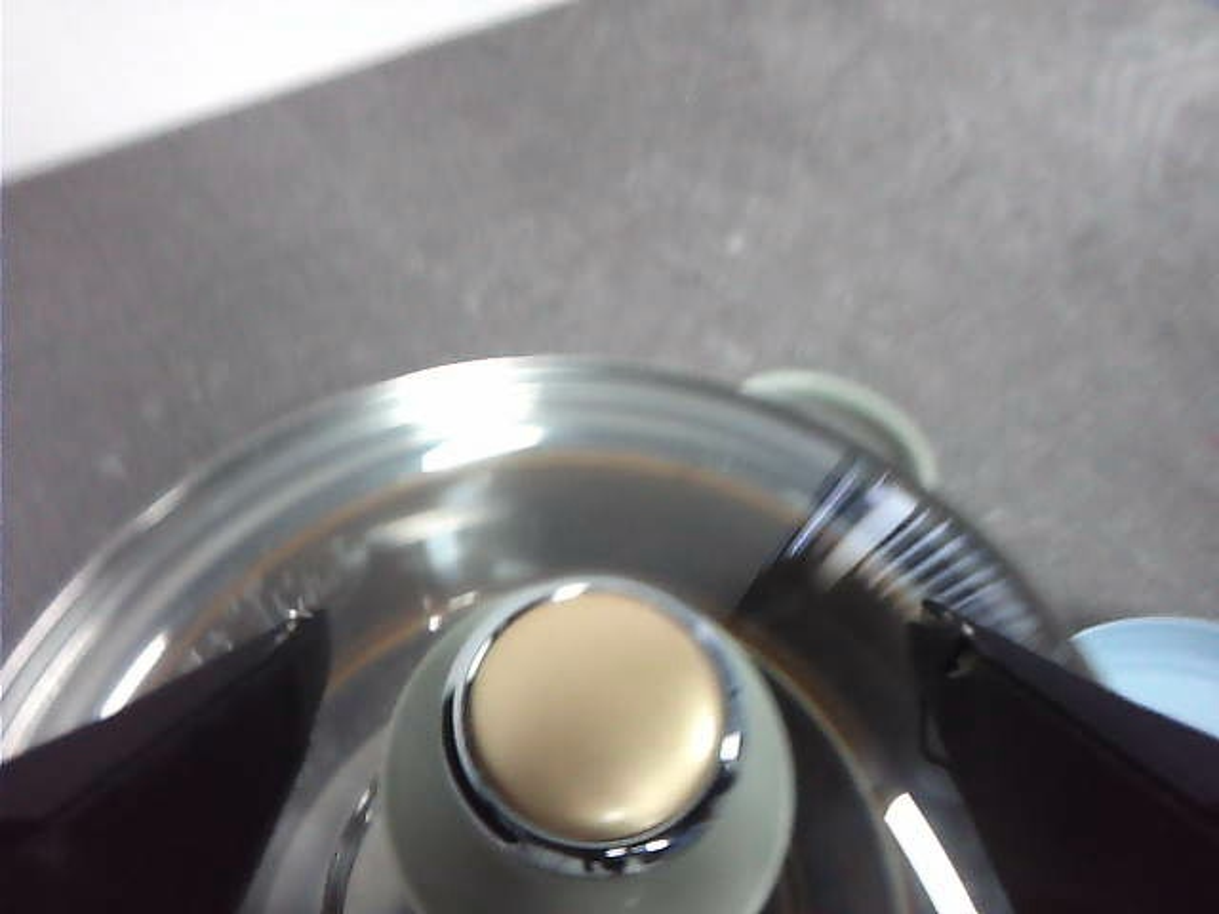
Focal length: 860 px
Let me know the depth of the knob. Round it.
5 inches or so.

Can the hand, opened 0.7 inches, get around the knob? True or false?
false

